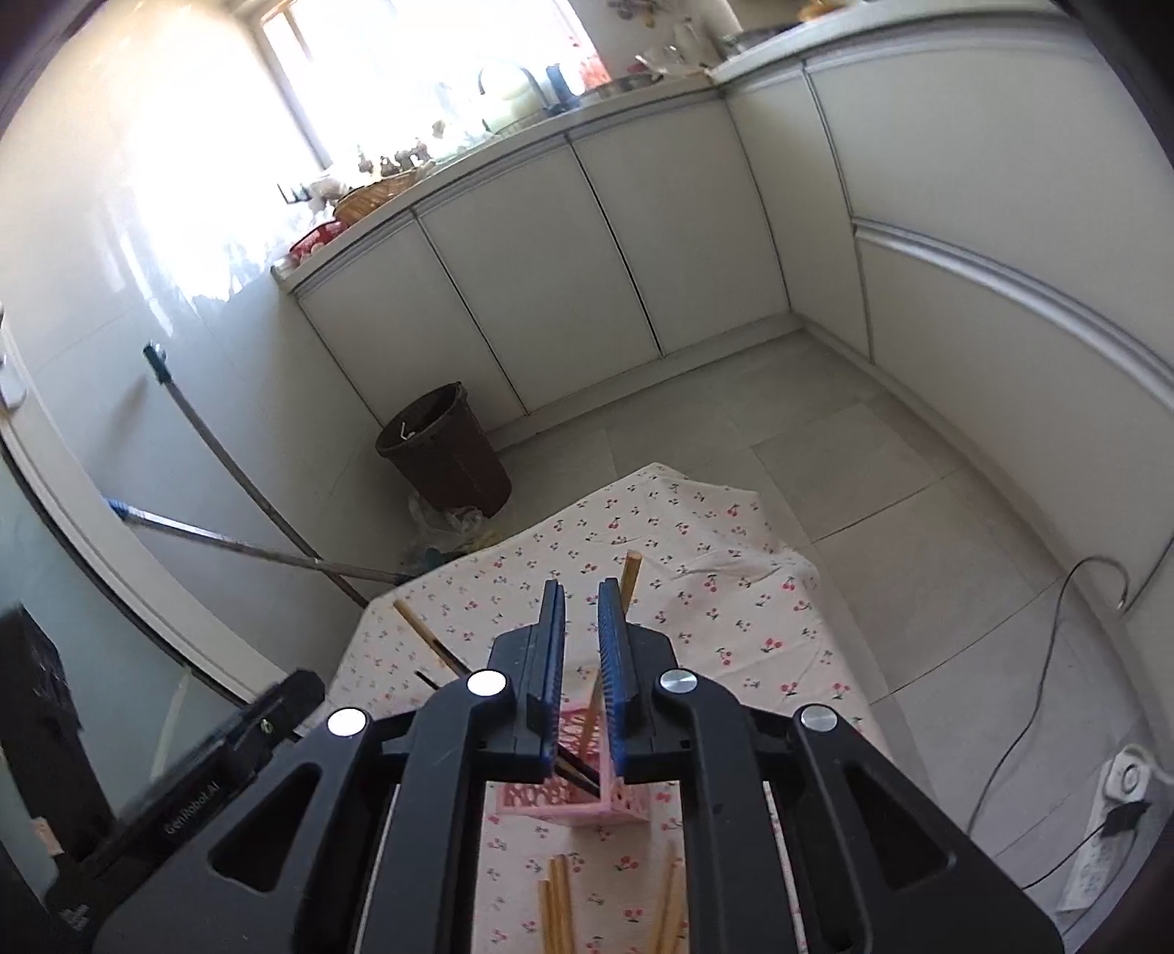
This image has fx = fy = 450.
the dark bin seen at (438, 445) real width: 21.5 cm
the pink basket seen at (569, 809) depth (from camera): 21.5 cm
